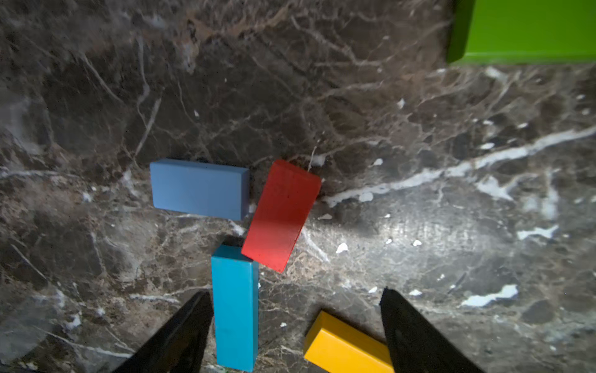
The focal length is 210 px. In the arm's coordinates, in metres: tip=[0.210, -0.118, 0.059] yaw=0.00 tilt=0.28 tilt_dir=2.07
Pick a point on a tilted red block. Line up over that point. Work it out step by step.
Tilted red block: at (282, 214)
Spot straight below the gripper: (303, 243)
Offset right in the image ≈ -0.011 m
Offset up in the image ≈ 0.025 m
Image right, in the arm's axes = (cos(yaw), sin(yaw)) = (cos(0.00), sin(0.00)) = (1.000, 0.000)
Image up, in the arm's axes = (-sin(yaw), cos(yaw)) = (0.000, 1.000)
Move = offset right · image right + offset up · image up = -0.011 · (1.000, 0.000) + 0.025 · (0.000, 1.000) = (-0.011, 0.025) m
Target = tip + move = (0.210, -0.118) + (-0.011, 0.025) = (0.199, -0.093) m
Distance to move = √((-0.011)² + 0.025²) = 0.027 m
Lined up before moving (within 0.02 m)? 0.027 ≥ 0.02, so no
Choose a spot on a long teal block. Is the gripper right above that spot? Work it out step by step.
Long teal block: at (235, 306)
Spot straight below the gripper: (303, 243)
Offset right in the image ≈ -0.046 m
Offset up in the image ≈ -0.042 m
Image right, in the arm's axes = (cos(yaw), sin(yaw)) = (cos(0.00), sin(0.00)) = (1.000, 0.000)
Image up, in the arm's axes = (-sin(yaw), cos(yaw)) = (0.000, 1.000)
Move = offset right · image right + offset up · image up = -0.046 · (1.000, 0.000) + (-0.042) · (0.000, 1.000) = (-0.046, -0.042) m
Target = tip + move = (0.210, -0.118) + (-0.046, -0.042) = (0.164, -0.160) m
Distance to move = √((-0.046)² + (-0.042)²) = 0.062 m
Lined up (within 0.02 m)? 0.062 ≥ 0.02, so no
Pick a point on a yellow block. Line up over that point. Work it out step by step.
Yellow block: at (346, 348)
Spot straight below the gripper: (303, 243)
Offset right in the image ≈ 0.031 m
Offset up in the image ≈ -0.064 m
Image right, in the arm's axes = (cos(yaw), sin(yaw)) = (cos(0.00), sin(0.00)) = (1.000, 0.000)
Image up, in the arm's axes = (-sin(yaw), cos(yaw)) = (0.000, 1.000)
Move = offset right · image right + offset up · image up = 0.031 · (1.000, 0.000) + (-0.064) · (0.000, 1.000) = (0.031, -0.064) m
Target = tip + move = (0.210, -0.118) + (0.031, -0.064) = (0.241, -0.182) m
Distance to move = √(0.031² + (-0.064)²) = 0.071 m
Lined up before moving (within 0.02 m)? 0.071 ≥ 0.02, so no
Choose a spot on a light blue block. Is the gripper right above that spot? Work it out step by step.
Light blue block: at (198, 189)
Spot straight below the gripper: (303, 243)
Offset right in the image ≈ -0.063 m
Offset up in the image ≈ 0.038 m
Image right, in the arm's axes = (cos(yaw), sin(yaw)) = (cos(0.00), sin(0.00)) = (1.000, 0.000)
Image up, in the arm's axes = (-sin(yaw), cos(yaw)) = (0.000, 1.000)
Move = offset right · image right + offset up · image up = -0.063 · (1.000, 0.000) + 0.038 · (0.000, 1.000) = (-0.063, 0.038) m
Target = tip + move = (0.210, -0.118) + (-0.063, 0.038) = (0.147, -0.080) m
Distance to move = √((-0.063)² + 0.038²) = 0.074 m
Lined up (within 0.02 m)? 0.074 ≥ 0.02, so no
